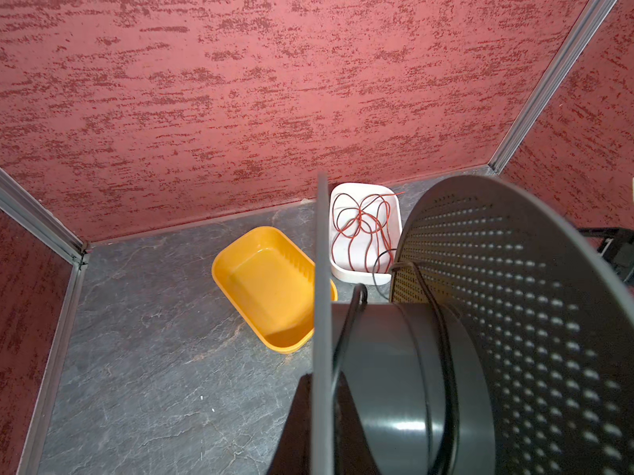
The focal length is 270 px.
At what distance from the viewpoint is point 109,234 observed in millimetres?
663

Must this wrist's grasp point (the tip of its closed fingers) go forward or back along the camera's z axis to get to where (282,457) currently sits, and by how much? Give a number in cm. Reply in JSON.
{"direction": "back", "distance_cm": 3.3}

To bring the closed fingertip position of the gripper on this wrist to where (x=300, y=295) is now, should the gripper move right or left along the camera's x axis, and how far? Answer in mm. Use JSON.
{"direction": "left", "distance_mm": 35}

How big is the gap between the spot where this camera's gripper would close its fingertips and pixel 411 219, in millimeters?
117

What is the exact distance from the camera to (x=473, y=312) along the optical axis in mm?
106

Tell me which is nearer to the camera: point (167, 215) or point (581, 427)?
point (581, 427)

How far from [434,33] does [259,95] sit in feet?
1.147

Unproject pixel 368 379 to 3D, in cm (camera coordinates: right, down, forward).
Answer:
(1.9, 4.9, 9.8)

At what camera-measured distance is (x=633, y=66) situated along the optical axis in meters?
0.529

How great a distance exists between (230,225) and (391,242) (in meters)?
0.399

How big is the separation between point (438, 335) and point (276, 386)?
44.0 centimetres

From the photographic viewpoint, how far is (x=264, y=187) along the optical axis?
0.679 meters

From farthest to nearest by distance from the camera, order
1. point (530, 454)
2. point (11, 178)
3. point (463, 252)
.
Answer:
point (11, 178), point (463, 252), point (530, 454)

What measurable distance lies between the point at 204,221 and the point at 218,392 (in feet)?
1.238

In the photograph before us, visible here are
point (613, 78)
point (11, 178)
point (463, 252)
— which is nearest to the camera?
point (463, 252)

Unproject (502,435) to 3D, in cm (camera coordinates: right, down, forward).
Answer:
(6.3, 6.3, 9.0)

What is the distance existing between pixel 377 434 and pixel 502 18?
28.48 inches

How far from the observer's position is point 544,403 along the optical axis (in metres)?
0.075

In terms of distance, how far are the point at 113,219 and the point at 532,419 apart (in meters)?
0.775

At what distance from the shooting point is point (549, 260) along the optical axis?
0.074 meters

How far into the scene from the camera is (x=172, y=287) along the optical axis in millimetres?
579

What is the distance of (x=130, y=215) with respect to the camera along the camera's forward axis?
636mm

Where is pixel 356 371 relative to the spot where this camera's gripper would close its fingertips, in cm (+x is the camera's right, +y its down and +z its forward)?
(1.4, -0.3, 0.6)

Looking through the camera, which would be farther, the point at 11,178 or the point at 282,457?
the point at 11,178

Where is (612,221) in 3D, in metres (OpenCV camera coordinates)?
(0.686, -0.035, 0.610)

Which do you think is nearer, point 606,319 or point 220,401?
point 606,319

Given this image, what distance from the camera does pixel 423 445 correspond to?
0.093 metres
